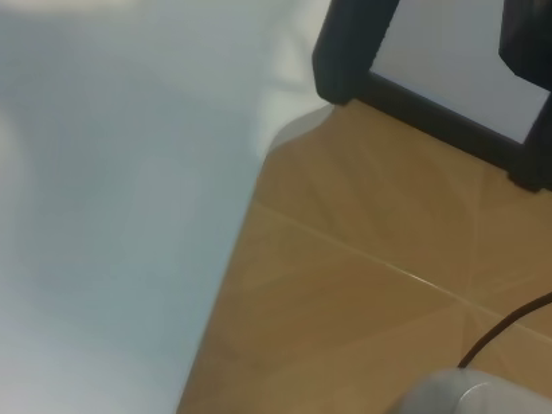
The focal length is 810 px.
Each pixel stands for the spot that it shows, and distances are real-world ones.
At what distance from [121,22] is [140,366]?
151 millimetres

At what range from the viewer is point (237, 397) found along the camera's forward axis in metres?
1.270

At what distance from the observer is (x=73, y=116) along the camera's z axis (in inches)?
11.82

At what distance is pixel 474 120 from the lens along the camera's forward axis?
1693mm

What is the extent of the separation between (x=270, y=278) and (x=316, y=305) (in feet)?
0.302

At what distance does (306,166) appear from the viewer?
5.195 ft

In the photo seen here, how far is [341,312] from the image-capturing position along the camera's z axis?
1.425m

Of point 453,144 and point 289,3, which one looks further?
point 453,144

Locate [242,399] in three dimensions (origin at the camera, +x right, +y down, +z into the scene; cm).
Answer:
(-5.3, 30.3, 127.1)

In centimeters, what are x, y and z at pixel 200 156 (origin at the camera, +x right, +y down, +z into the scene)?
(-2.9, -1.9, 31.2)

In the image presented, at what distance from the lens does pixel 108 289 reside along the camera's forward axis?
26.5cm

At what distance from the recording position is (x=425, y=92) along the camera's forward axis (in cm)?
166.8

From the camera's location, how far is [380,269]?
1509 millimetres

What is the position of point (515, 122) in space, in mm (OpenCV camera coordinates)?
(478, -167, 1665)

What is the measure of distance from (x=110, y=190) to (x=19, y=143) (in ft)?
0.115

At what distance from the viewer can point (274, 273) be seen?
142.1 cm

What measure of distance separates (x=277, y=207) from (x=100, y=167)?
1213mm

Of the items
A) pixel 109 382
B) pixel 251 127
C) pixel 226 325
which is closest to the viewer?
pixel 109 382

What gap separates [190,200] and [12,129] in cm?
6.7

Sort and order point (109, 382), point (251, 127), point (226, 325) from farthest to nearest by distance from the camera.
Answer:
point (226, 325) > point (251, 127) > point (109, 382)

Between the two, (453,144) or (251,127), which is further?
(453,144)

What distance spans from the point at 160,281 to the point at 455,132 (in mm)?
1512

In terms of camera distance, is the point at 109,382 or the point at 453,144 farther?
the point at 453,144
